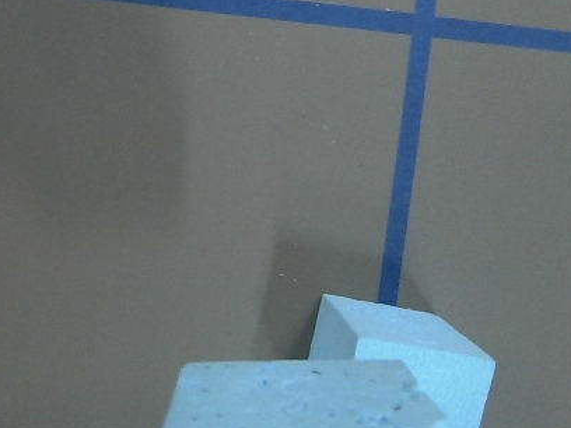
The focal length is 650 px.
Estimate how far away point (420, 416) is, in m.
0.133
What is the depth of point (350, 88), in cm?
31.0
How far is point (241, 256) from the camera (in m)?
0.312
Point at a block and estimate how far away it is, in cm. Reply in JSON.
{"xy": [454, 371], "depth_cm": 24.8}
